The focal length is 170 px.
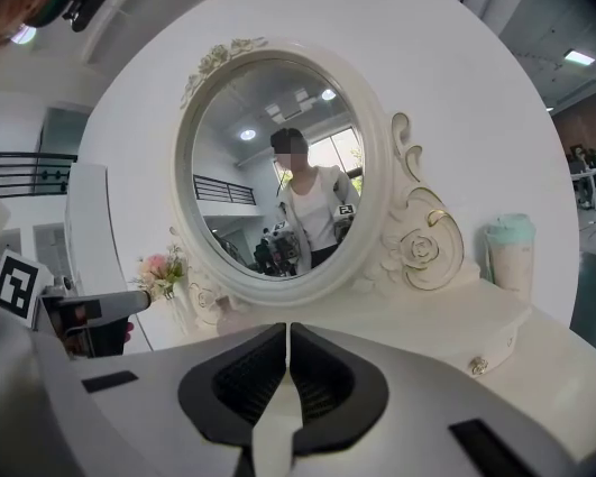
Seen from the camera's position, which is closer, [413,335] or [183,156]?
[413,335]

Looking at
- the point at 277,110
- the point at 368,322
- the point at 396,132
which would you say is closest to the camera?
the point at 396,132

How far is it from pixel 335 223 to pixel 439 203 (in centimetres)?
18.5

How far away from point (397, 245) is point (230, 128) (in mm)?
455

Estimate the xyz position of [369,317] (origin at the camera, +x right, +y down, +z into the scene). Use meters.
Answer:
(0.134, 0.145, 0.286)

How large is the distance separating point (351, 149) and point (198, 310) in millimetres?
555

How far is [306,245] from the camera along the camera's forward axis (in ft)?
1.12

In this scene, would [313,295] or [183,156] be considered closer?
[313,295]

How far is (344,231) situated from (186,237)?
385 mm

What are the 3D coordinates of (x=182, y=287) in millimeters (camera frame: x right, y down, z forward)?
(-363, 155, 458)

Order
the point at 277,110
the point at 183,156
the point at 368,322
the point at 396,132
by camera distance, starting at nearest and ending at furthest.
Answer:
the point at 396,132
the point at 368,322
the point at 277,110
the point at 183,156

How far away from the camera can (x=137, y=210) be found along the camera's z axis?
1.742 feet

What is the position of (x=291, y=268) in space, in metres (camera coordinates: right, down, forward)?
(-0.014, 0.065, 0.357)

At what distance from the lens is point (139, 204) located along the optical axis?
0.52 metres

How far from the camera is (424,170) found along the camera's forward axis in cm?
25.3

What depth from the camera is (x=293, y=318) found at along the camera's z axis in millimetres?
343

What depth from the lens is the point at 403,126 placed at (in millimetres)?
233

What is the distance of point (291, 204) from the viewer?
34.6 centimetres

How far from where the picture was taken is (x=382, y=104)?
0.26 metres

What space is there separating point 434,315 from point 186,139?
708 mm

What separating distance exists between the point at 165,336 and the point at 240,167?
0.81 meters

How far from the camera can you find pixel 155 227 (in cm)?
47.4
